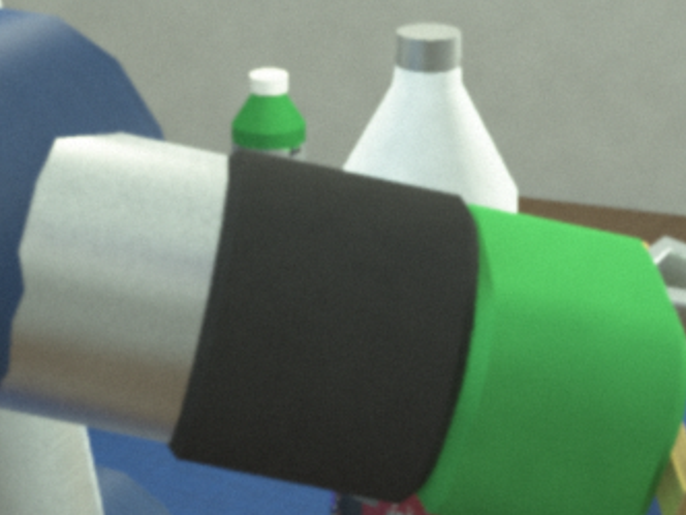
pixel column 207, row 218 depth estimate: 15.2 inches
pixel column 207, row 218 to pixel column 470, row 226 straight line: 2.4 inches
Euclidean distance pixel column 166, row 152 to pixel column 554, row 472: 4.4 inches
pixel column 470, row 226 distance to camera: 15.8 inches
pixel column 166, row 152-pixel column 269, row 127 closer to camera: Pixel column 166, row 152
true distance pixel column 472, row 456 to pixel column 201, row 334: 2.6 inches
